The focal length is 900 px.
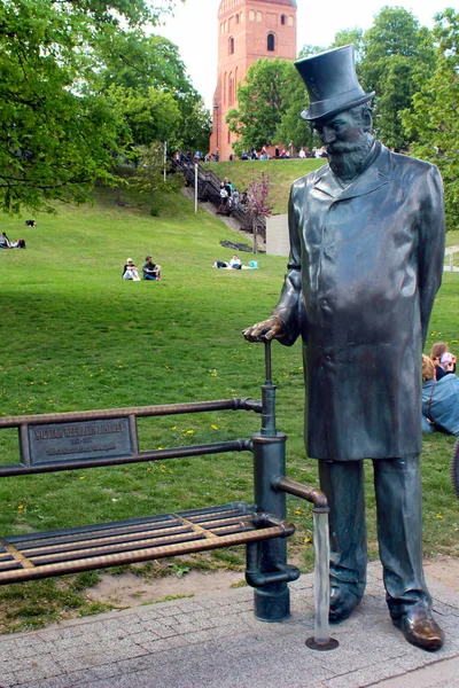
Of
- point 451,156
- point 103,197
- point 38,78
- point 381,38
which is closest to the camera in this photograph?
point 38,78

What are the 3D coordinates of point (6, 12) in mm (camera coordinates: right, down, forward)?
(-3789, -5639, 15227)

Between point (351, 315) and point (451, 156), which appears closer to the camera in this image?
point (351, 315)

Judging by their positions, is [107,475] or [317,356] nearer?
[317,356]

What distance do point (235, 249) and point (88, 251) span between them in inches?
351

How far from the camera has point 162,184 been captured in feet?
166

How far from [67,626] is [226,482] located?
2.97 meters

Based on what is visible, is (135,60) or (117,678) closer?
(117,678)

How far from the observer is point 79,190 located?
62.1 feet

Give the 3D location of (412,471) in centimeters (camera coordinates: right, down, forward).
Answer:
(86, 60, 420)

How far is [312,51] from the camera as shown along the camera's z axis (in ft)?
262

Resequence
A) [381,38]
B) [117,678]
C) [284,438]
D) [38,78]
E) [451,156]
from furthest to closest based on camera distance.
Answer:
[381,38] > [451,156] > [38,78] > [284,438] > [117,678]

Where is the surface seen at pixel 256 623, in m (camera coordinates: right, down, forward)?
(0.13, 1.34, 4.31)

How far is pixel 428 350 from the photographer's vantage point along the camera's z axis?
1492 cm

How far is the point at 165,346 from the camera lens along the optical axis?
47.6 feet

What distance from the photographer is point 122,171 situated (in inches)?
2351

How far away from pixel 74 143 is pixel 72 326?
147 inches

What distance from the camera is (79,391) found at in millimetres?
11023

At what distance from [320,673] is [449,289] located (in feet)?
81.1

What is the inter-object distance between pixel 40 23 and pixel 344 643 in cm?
1325

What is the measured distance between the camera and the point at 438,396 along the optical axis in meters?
9.12

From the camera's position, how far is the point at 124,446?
428 cm

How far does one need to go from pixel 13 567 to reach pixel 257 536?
109 centimetres
